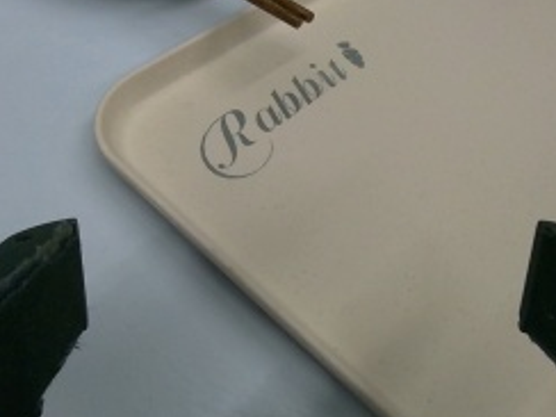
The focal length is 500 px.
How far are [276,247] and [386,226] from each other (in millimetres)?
42

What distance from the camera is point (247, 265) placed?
0.575 feet

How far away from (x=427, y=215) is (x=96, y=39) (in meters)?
0.18

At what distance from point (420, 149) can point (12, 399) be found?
18.2cm

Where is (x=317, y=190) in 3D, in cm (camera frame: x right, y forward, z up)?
(1.6, 19.6, 0.7)

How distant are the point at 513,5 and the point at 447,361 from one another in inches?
8.45

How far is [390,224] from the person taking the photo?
0.617ft

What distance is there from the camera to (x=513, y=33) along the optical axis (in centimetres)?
26.3

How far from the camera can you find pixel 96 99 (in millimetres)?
220

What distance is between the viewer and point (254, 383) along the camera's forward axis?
151 mm

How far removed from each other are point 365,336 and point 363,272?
24 mm

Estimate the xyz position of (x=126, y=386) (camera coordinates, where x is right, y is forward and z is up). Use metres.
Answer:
(-0.046, 0.149, -0.054)

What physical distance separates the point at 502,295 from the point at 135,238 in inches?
5.16

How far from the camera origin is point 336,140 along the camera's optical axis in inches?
8.34

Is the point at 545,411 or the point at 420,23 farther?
the point at 420,23

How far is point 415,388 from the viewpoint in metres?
0.15

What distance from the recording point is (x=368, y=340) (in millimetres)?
161

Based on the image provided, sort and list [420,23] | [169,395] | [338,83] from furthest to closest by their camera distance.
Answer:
[420,23], [338,83], [169,395]

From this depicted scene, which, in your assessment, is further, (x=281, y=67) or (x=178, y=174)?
(x=281, y=67)

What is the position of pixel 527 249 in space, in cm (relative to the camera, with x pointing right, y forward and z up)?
(9.2, 18.5, -1.5)

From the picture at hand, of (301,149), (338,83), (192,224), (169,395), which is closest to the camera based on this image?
(169,395)

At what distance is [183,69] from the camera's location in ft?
0.74

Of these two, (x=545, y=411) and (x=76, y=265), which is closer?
(x=76, y=265)
